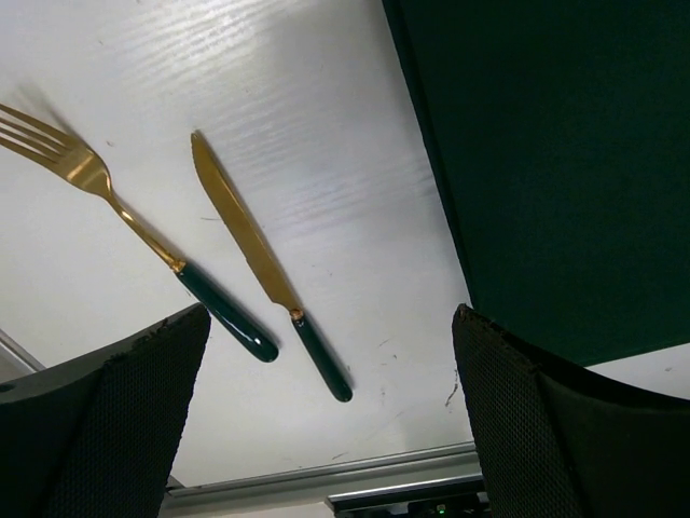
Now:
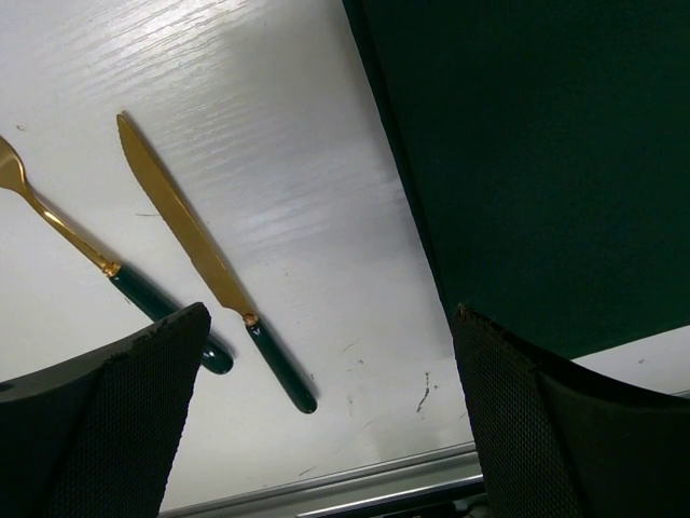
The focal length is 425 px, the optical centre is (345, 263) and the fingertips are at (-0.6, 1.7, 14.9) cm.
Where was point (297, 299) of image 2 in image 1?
[338, 296]
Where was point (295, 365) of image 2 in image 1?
[334, 357]
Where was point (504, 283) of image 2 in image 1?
[528, 287]
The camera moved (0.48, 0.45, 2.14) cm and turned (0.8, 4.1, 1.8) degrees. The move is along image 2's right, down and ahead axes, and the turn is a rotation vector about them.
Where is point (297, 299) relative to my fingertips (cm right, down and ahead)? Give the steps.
Same point in image 1: (338, 296)
Lens distortion: small
Corrected for the turn = (338, 296) rotated by (-0.8, -4.1, -1.8) degrees = (309, 303)
Shift in x = 309 − 297 = 12 px
Pixels from centre = 309 − 345 = -36 px
Depth = (focal length × move right − pixels from centre × move ahead) ÷ shift = (425 × 0.48 − (-36) × 2.14) ÷ 12 = (204 − (-77.04)) ÷ 12 = 281.04 ÷ 12 = 23.4 cm
Right of the camera = (x − centre x) × depth ÷ focal length = (297 − 345) × 23.4 ÷ 425 = -2.6 cm
Down from the camera = (y − centre y) × depth ÷ focal length = (299 − 263) × 23.4 ÷ 425 = 2.0 cm
From the fingertips = (right, down, depth) − fingertips = (-2.6, 2.0, 23.4) − (-0.6, 1.7, 14.9) = (-2.0, 0.3, 8.5) cm
Between the fingers? no
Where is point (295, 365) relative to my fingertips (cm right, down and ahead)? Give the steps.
Same point in image 1: (334, 357)
Lens distortion: small, but the parallax is too slight for a reliable depth
Depth by eye ≈ 25.4 cm
Right of the camera = (x − centre x) × depth ÷ focal length = (295 − 345) × 25.4 ÷ 425 = -3.0 cm
Down from the camera = (y − centre y) × depth ÷ focal length = (365 − 263) × 25.4 ÷ 425 = 6.1 cm
From the fingertips = (right, down, depth) − fingertips = (-3.0, 6.1, 25.4) − (-0.6, 1.7, 14.9) = (-2.4, 4.4, 10.5) cm
Between the fingers? no
